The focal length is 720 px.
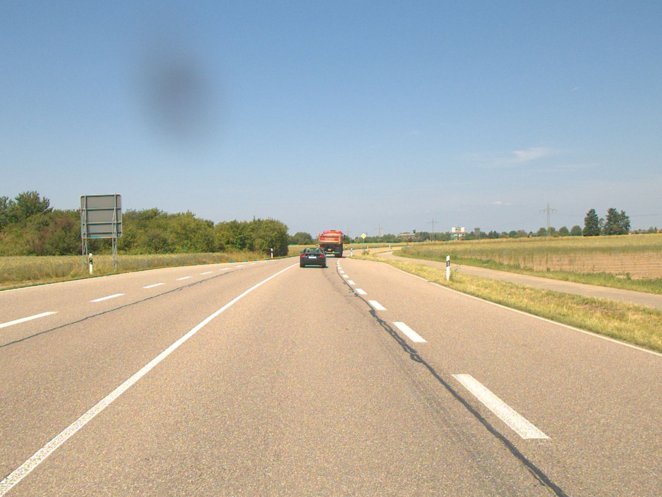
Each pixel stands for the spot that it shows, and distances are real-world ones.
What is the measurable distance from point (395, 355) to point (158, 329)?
481 cm

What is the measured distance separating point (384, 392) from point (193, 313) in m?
9.18

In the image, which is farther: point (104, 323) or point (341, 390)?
point (104, 323)

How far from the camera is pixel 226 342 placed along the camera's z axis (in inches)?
443

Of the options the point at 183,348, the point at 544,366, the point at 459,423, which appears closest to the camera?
the point at 459,423

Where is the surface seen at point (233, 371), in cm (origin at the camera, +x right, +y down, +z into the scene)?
(-119, 143, 874)

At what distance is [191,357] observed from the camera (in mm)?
9709

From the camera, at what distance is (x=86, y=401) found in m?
6.96

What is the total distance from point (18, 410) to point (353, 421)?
3075 millimetres

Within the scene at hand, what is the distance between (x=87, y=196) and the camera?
40.4 meters

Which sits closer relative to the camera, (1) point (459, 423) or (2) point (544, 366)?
(1) point (459, 423)

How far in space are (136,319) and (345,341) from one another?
16.6 feet

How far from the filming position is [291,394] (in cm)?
736

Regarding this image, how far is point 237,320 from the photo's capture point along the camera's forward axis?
1462 centimetres

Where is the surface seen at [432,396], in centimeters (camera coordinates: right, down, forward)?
(105, 145, 743)

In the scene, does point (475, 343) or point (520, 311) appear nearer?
point (475, 343)

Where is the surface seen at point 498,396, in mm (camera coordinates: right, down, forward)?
(1741, 1468, 7572)

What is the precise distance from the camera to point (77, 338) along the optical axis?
453 inches

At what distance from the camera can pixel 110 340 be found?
1137 cm

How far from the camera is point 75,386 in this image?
25.1ft

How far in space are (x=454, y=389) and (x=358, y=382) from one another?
1.08m

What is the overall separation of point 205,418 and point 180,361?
3.22 m

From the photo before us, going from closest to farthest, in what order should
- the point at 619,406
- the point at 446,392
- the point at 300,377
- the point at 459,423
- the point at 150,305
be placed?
the point at 459,423
the point at 619,406
the point at 446,392
the point at 300,377
the point at 150,305
